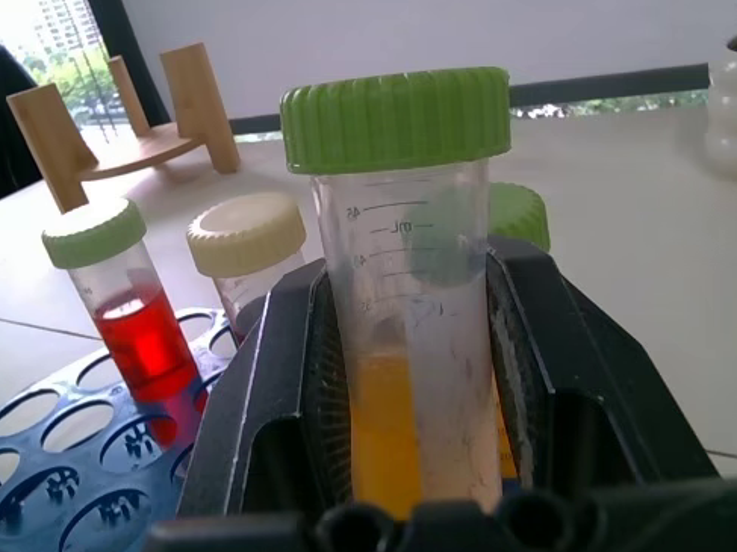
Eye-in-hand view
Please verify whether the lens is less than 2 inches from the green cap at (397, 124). No.
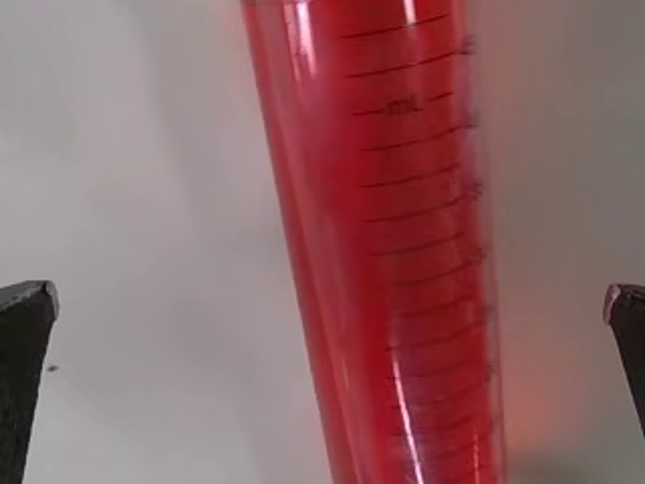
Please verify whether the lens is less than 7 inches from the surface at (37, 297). Yes.
